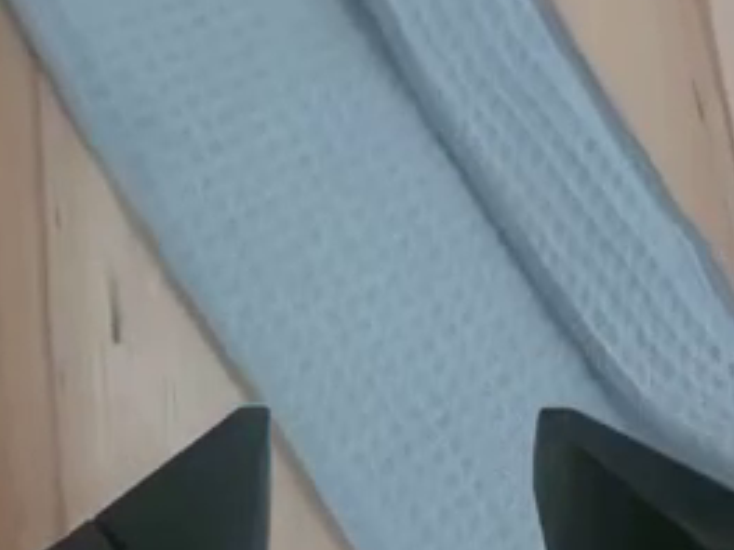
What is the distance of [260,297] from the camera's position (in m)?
0.241

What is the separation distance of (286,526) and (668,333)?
0.137 meters

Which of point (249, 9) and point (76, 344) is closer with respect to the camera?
point (76, 344)

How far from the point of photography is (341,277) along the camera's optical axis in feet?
0.825

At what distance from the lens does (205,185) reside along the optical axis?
0.242 metres

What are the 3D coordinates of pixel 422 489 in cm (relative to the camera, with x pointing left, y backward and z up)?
(-1.5, -24.8, -5.9)

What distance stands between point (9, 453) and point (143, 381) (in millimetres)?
36

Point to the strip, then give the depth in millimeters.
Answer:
(344, 196), 257 millimeters

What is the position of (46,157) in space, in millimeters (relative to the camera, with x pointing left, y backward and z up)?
(82, -228, 30)

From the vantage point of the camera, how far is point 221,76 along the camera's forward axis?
250mm

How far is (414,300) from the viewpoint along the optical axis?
0.259 metres

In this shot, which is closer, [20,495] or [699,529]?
[699,529]

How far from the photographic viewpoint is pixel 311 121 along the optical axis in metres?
0.258

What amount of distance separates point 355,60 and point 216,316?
8.9 centimetres

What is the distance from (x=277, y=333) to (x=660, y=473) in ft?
0.536

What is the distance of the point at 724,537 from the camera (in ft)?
0.241

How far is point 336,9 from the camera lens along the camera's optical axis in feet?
0.883

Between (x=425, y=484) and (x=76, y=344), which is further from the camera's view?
(x=425, y=484)
